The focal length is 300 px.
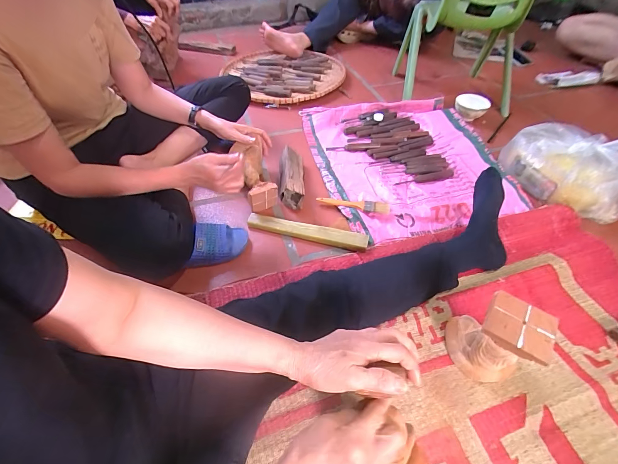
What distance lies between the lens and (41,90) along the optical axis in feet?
1.708

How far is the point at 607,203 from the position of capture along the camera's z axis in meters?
0.687

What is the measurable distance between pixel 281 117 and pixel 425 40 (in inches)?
32.98

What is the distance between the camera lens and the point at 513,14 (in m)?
0.865

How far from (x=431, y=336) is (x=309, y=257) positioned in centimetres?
28.9

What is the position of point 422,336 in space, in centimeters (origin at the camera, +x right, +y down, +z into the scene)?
(20.6, 18.9, 55.3)

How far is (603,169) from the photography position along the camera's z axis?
0.652 m

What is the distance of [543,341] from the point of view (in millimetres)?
385

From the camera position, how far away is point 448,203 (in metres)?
0.754

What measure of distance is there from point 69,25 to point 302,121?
24.45 inches

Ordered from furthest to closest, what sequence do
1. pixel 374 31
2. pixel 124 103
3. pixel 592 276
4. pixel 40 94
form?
pixel 374 31, pixel 124 103, pixel 592 276, pixel 40 94

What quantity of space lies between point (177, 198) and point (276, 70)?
0.800 metres

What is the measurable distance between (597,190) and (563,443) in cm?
52.7

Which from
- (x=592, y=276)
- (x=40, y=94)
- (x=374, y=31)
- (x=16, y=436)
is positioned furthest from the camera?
(x=374, y=31)

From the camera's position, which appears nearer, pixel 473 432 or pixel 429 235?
pixel 473 432

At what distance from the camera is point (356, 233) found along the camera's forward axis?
68.6 cm

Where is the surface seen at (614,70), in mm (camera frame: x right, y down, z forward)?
(1110, -588, 1104)

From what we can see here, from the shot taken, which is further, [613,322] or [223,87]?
[223,87]

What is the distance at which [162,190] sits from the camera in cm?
63.8

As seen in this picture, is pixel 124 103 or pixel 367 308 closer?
pixel 367 308

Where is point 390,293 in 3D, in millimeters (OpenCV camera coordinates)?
(140, 105, 523)

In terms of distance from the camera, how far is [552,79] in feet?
3.844

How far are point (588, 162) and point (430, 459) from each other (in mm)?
699
